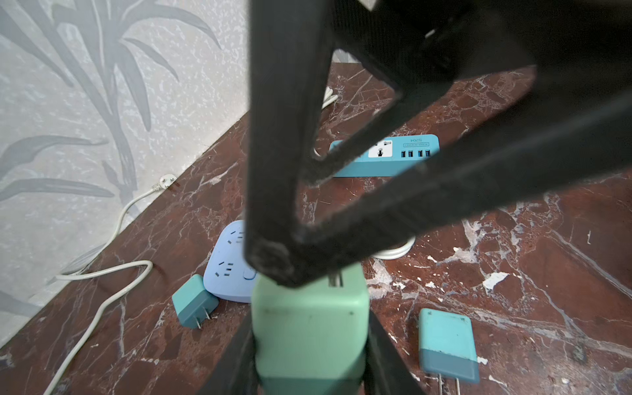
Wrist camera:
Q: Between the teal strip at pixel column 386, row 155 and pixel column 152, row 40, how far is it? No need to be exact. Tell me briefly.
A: Somewhere around 19 inches.
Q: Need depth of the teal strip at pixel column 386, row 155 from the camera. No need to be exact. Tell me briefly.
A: The depth is 13 inches.
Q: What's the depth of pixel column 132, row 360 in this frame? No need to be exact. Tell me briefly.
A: That's 11 inches.
